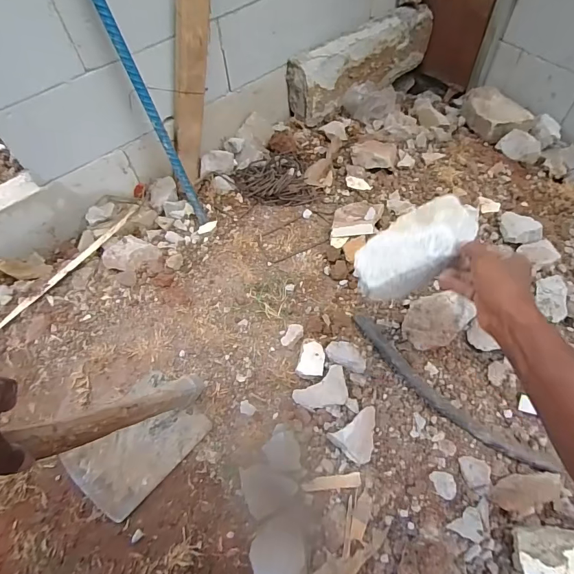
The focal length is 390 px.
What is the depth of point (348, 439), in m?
0.702
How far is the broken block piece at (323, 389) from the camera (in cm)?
80.4
